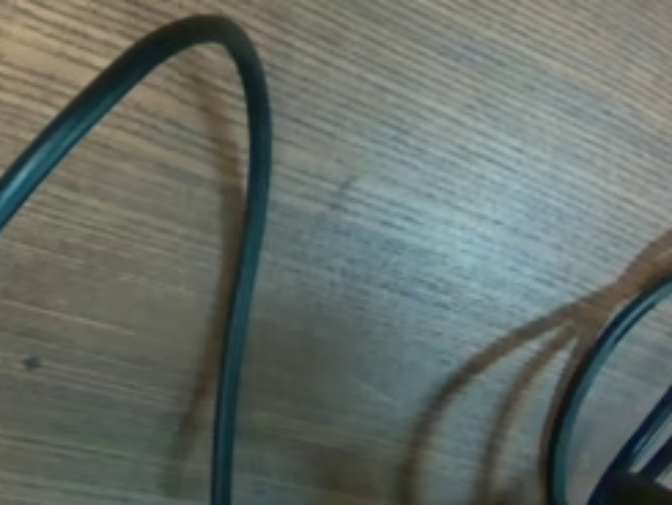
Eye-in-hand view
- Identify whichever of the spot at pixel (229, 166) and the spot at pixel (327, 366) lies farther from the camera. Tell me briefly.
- The spot at pixel (327, 366) is further away.
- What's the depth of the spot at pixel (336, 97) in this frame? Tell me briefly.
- Estimated at 0.235 m.
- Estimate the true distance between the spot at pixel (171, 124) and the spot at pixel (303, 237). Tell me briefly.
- About 0.051 m, straight-line.
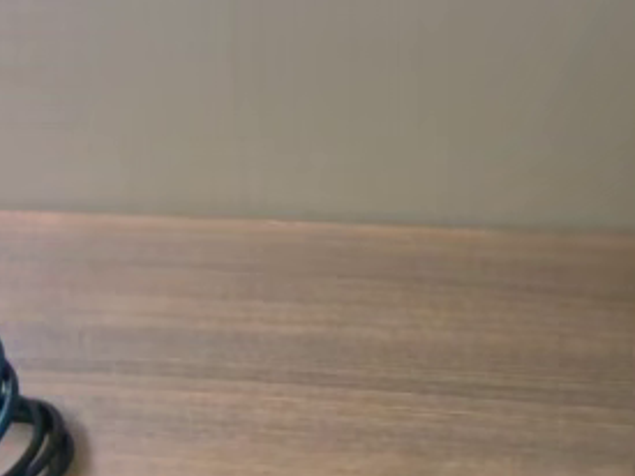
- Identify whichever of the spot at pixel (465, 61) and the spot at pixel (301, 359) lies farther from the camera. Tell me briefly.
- The spot at pixel (465, 61) is further away.
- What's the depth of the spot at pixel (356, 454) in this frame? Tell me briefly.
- Estimated at 0.382 m.
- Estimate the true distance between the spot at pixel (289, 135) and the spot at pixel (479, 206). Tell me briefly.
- About 0.168 m, straight-line.
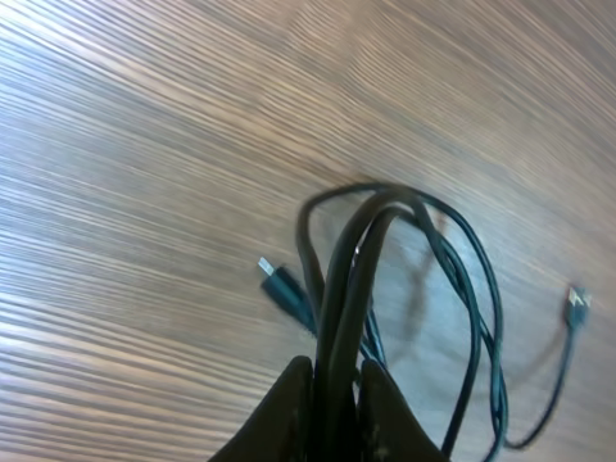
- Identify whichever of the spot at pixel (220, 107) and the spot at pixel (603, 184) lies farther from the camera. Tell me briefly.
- The spot at pixel (603, 184) is further away.
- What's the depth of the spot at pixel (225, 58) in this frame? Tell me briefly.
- Estimated at 0.215 m.
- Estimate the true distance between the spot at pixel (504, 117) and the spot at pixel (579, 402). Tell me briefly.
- About 0.288 m, straight-line.
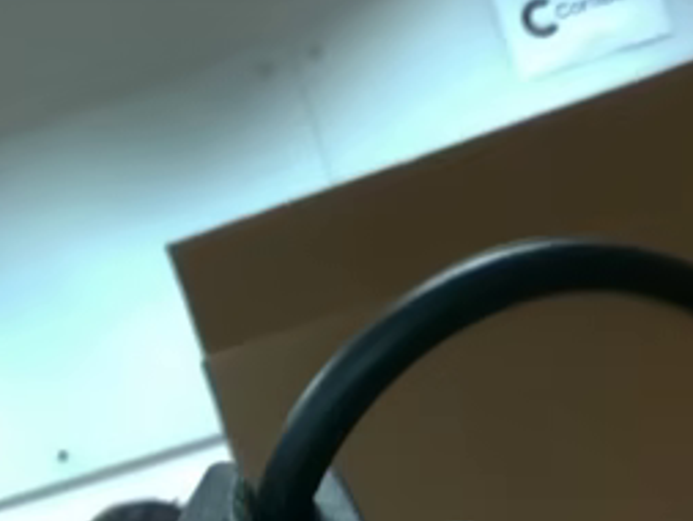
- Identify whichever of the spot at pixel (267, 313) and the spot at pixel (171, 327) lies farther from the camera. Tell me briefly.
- The spot at pixel (171, 327) is further away.
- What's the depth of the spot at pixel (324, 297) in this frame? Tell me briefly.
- Estimated at 0.992 m.
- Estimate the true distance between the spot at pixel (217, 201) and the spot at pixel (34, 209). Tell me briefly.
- About 0.501 m, straight-line.
